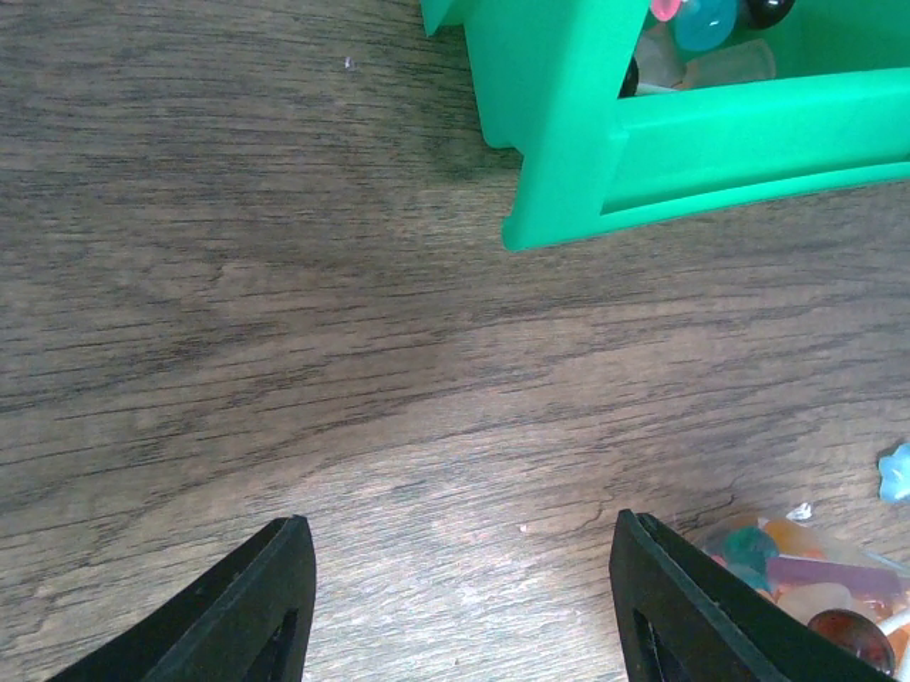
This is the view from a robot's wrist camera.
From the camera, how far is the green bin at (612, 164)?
~0.092 m
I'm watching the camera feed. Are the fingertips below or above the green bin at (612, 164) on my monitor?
below
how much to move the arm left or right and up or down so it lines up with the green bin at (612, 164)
0.025 m right and 0.060 m up
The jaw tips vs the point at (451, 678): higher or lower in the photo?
higher
